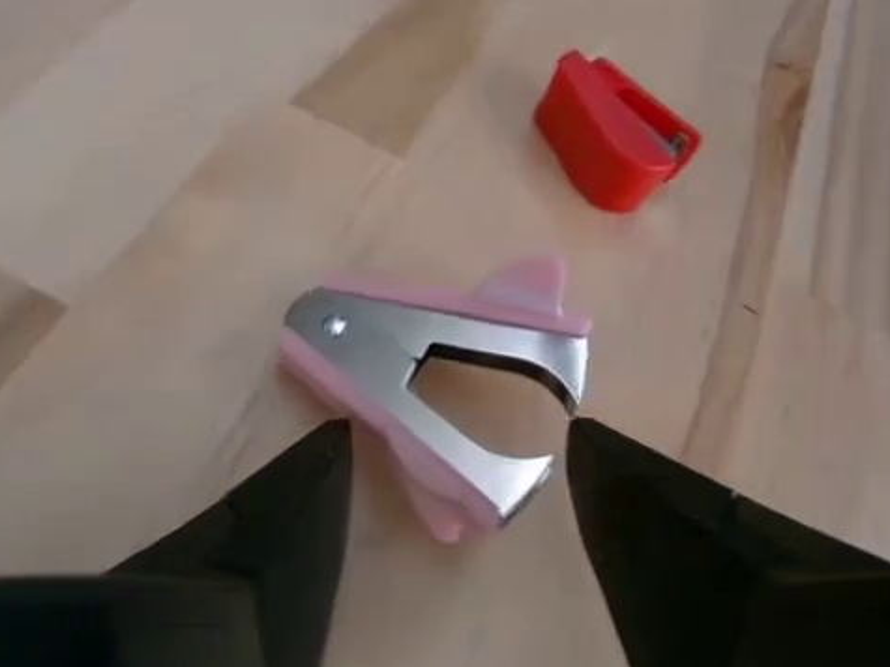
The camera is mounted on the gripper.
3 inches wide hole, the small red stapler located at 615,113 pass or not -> yep
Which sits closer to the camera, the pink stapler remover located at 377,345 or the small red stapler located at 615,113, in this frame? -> The nearer one is the pink stapler remover.
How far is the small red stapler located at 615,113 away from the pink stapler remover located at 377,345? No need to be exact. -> Roughly 8 centimetres.
